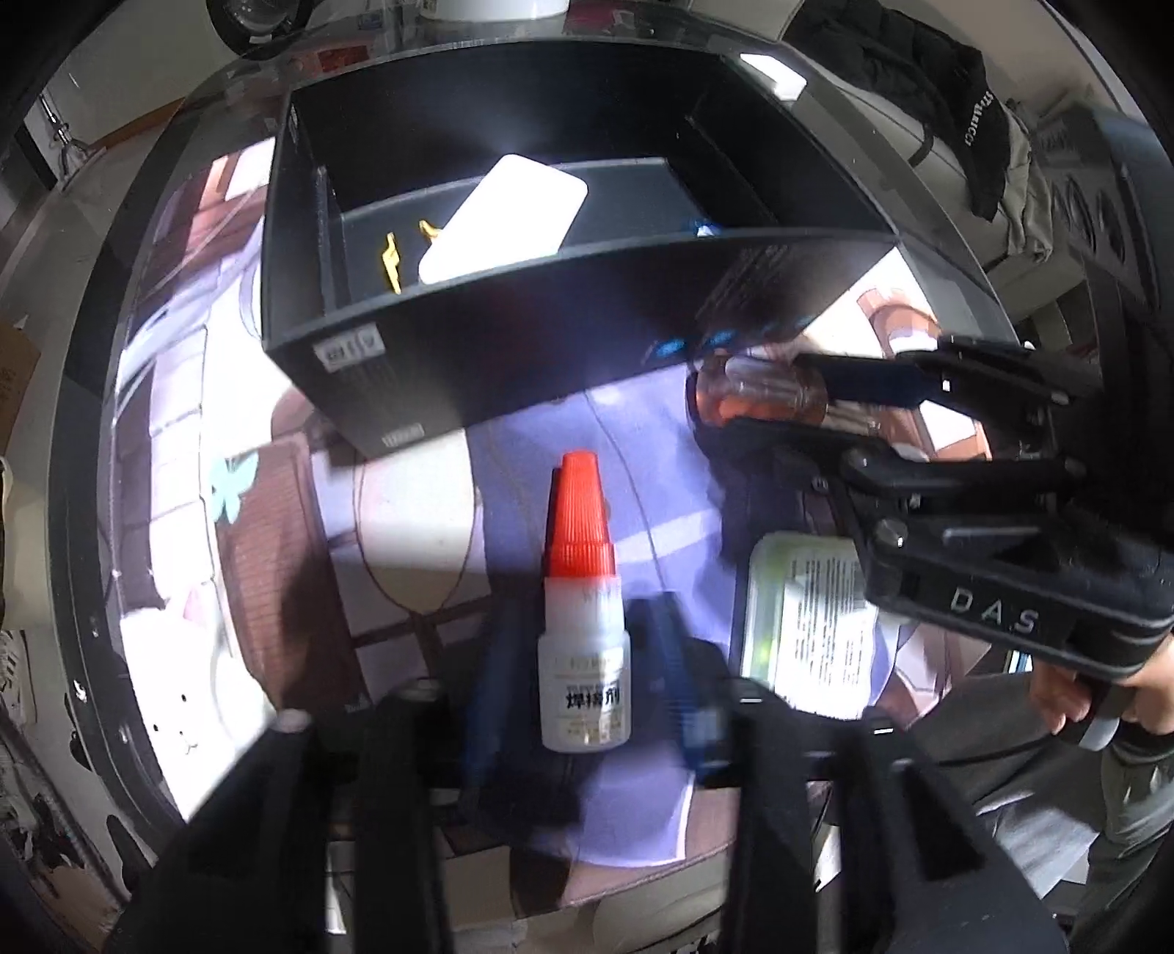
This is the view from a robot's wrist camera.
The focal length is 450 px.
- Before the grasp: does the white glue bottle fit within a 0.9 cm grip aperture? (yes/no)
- No
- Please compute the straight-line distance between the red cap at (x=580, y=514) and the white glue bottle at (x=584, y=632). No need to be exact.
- 3 cm
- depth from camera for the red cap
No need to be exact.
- 12 cm
